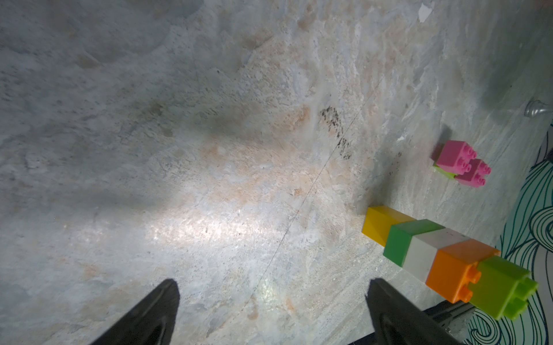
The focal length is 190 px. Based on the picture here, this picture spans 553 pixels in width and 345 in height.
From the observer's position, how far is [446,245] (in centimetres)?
16.4

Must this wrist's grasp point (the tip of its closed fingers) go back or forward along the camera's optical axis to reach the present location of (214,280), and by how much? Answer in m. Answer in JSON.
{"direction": "forward", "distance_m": 0.065}

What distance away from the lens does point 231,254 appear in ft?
0.529

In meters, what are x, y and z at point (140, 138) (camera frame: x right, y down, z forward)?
(-0.077, -0.021, 0.113)

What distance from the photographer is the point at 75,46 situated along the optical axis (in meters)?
0.092

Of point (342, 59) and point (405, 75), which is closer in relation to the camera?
point (342, 59)

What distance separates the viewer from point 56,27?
0.088 metres

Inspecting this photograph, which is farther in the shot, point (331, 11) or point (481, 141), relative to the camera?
point (481, 141)

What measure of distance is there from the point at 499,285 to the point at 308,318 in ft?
0.577

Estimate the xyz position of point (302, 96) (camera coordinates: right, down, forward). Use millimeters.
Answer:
(23, -59, 153)

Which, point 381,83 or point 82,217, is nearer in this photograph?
point 82,217

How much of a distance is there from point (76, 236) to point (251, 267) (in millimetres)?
121

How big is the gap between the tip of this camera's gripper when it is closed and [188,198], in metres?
0.079

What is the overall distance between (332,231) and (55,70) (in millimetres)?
229

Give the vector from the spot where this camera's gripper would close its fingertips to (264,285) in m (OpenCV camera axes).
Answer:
(-0.008, 0.047, 0.092)

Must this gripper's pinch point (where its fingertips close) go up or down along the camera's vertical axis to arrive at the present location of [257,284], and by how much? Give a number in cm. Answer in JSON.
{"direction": "down", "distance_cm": 4.4}

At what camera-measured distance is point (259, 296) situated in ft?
0.616

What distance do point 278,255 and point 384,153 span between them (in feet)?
0.511

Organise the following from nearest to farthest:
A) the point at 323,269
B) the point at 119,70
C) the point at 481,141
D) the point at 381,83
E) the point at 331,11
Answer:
the point at 119,70
the point at 331,11
the point at 381,83
the point at 323,269
the point at 481,141

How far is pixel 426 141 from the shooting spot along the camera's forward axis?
248 millimetres

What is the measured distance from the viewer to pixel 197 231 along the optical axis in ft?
0.468

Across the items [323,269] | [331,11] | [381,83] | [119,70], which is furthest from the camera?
[323,269]

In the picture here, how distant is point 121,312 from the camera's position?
0.133m

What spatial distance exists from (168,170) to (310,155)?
111 millimetres

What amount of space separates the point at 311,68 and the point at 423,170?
8.60 inches

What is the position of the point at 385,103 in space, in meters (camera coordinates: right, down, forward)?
(0.113, -0.069, 0.196)

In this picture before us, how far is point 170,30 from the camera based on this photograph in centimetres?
10.6
